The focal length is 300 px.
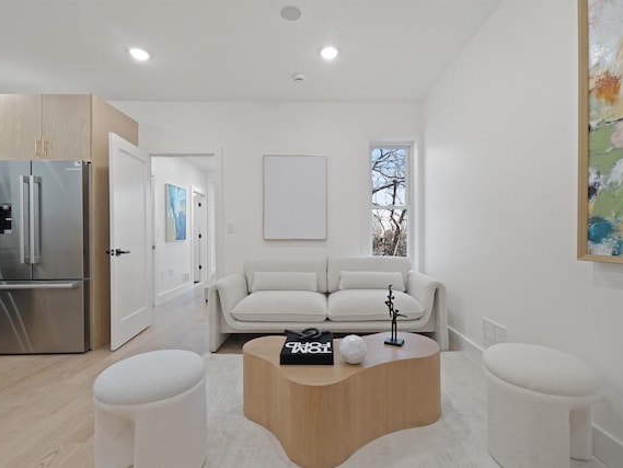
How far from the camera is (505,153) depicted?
1971 mm

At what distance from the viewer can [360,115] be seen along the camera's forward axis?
3.54 metres

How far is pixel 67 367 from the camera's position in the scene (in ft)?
8.07

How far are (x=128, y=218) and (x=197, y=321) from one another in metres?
1.40

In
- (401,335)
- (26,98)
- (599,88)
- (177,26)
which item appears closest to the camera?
(599,88)

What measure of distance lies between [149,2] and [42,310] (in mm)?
2674

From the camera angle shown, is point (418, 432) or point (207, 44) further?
point (207, 44)

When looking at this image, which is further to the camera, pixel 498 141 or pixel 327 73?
pixel 327 73

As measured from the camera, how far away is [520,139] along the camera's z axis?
1820 mm

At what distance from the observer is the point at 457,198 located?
2653 millimetres

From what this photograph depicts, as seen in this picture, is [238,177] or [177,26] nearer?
[177,26]

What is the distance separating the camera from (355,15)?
83.7 inches

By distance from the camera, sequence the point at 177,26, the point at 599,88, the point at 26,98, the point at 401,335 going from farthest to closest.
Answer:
the point at 26,98 → the point at 177,26 → the point at 401,335 → the point at 599,88

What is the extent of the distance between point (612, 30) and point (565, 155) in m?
0.54

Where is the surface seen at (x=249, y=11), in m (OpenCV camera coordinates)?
(-0.43, -1.56, 2.11)

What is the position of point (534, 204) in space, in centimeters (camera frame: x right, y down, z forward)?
(132, -17, 171)

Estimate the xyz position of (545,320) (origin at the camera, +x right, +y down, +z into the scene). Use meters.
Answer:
(1.33, 0.49, 1.64)

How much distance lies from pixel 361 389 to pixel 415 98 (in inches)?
127

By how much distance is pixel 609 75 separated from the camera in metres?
1.23

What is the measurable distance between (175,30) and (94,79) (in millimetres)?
1368

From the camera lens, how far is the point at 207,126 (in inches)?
141

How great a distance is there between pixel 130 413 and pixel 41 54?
317 cm

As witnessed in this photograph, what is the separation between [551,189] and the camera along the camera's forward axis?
1586 millimetres
